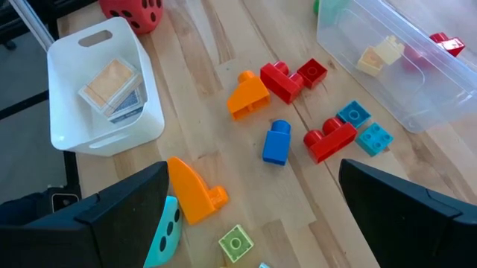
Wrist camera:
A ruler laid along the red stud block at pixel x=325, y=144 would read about 6.4 centimetres.
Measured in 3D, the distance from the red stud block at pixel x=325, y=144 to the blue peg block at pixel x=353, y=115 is 6.3 centimetres.
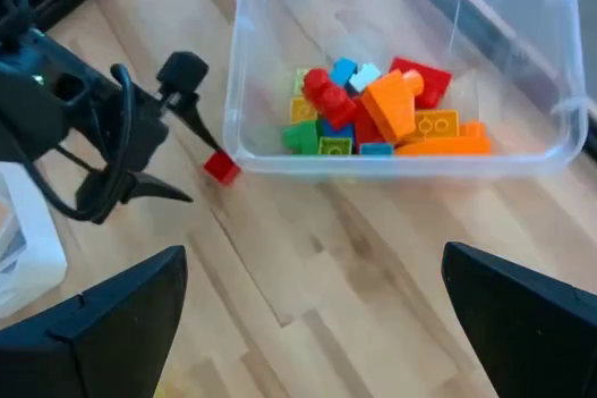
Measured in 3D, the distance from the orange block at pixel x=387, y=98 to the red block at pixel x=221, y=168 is 19.9 centimetres.
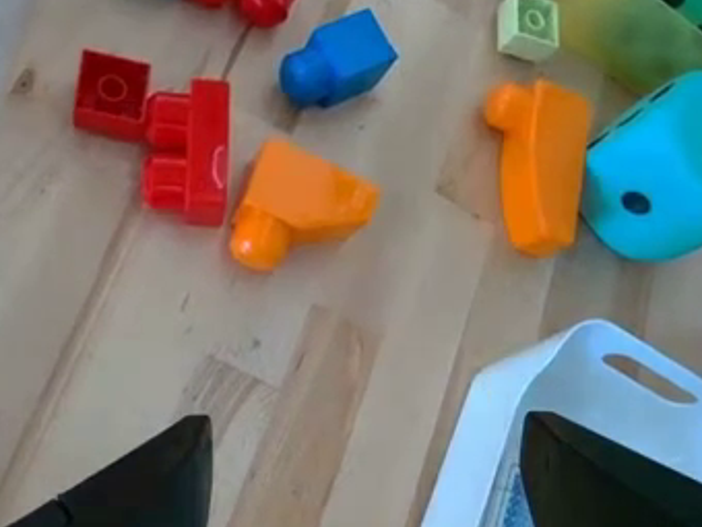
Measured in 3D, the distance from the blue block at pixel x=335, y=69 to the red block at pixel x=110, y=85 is 11.3 centimetres.
